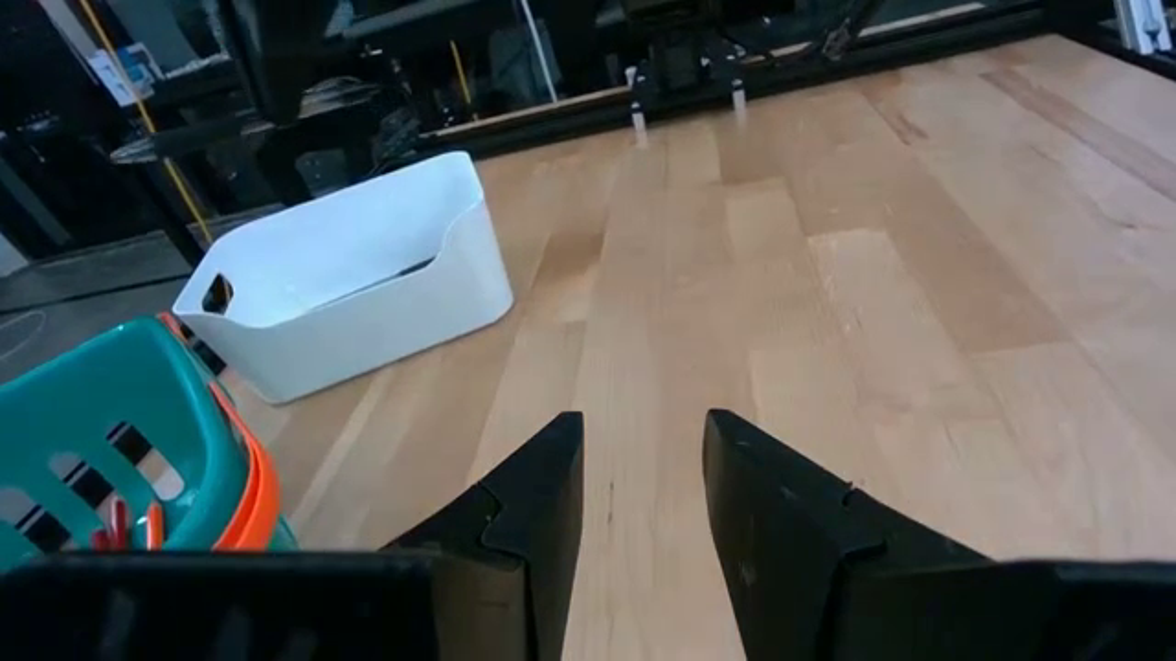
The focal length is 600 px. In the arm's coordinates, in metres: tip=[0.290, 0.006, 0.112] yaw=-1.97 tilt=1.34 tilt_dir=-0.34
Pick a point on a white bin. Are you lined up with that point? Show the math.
White bin: pixel (340, 305)
Going straight down, the gripper lands: below the image
Offset right in the image ≈ -0.181 m
Offset up in the image ≈ 0.223 m
Image right, in the arm's axes = (cos(yaw), sin(yaw)) = (cos(-1.97), sin(-1.97)) = (-0.389, -0.921)
Image up, in the arm's axes = (-sin(yaw), cos(yaw)) = (0.921, -0.389)
Move = offset right · image right + offset up · image up = -0.181 · (-0.389, -0.921) + 0.223 · (0.921, -0.389) = (0.276, 0.080) m
Goal = tip + move = (0.290, 0.006) + (0.276, 0.080) = (0.566, 0.086) m
Distance to move = √(0.276² + 0.080²) = 0.287 m
Lined up (within 0.02 m)? 0.287 ≥ 0.02, so no
